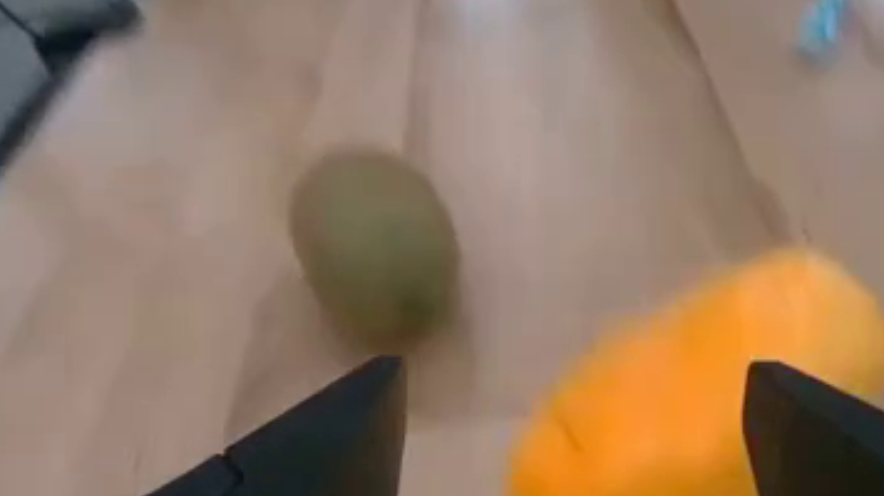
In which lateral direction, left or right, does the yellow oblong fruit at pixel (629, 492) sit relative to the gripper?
right
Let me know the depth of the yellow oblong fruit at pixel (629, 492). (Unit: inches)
6.5 inches
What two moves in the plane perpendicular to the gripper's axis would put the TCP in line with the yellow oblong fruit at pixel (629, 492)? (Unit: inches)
right by 0.5 inches and down by 1.9 inches
